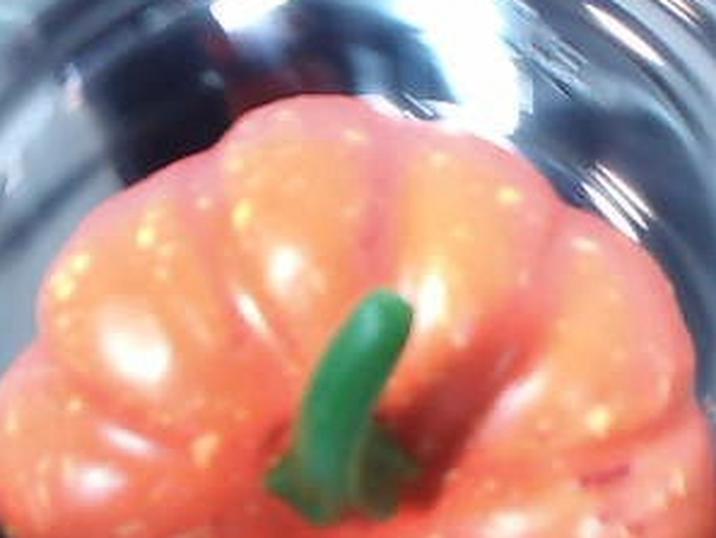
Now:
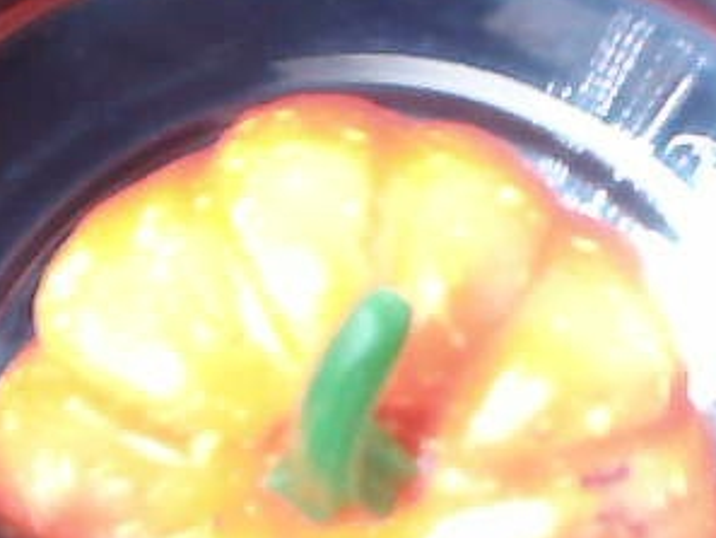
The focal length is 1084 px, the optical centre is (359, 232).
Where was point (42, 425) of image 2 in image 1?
moved
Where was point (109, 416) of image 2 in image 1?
moved
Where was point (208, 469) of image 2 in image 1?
moved
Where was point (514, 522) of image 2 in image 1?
moved
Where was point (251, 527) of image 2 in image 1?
moved
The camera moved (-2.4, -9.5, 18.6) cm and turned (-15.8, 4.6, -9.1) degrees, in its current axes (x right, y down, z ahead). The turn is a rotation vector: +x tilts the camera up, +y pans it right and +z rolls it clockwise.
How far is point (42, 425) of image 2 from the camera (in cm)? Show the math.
In image 1: it moved, so can't triangulate
Estimated depth ~ 10.6 cm
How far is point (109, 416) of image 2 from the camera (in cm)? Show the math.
In image 1: it moved, so can't triangulate
Estimated depth ~ 10.5 cm
